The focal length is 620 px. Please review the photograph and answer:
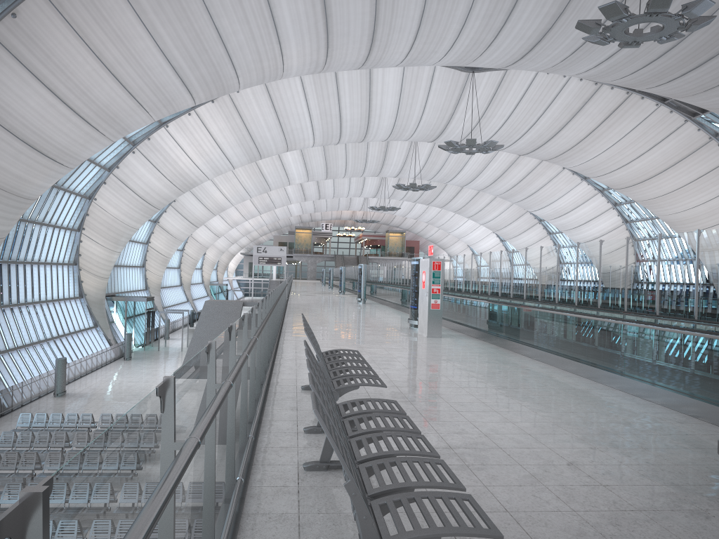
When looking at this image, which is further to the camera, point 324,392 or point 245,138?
point 245,138

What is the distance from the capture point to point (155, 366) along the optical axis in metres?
40.5

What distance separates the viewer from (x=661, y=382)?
7325mm

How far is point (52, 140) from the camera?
80.5ft

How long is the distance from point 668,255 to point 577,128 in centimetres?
3626

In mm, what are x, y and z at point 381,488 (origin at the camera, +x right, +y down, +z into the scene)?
(99, 977, 2783)

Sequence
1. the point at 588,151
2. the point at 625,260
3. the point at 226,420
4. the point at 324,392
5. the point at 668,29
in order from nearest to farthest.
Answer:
the point at 324,392
the point at 226,420
the point at 625,260
the point at 668,29
the point at 588,151

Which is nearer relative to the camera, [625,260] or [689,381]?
[689,381]

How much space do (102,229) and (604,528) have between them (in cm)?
4263

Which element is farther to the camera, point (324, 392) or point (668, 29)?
point (668, 29)

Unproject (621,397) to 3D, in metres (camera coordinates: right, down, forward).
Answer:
(3.17, 1.56, 7.56)

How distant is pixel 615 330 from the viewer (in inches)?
331

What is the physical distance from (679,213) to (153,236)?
150 ft

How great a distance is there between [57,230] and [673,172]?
41.5 m

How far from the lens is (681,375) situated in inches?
274

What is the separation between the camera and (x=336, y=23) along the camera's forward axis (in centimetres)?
2483

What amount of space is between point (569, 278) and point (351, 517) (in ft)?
35.5

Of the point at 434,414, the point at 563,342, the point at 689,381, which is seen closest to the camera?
the point at 434,414

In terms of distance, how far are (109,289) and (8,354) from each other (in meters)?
19.8

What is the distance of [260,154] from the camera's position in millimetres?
45025

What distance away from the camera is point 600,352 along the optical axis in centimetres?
879

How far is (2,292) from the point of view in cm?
3140

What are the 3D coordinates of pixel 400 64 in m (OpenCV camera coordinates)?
(2.05, -10.20, 31.02)
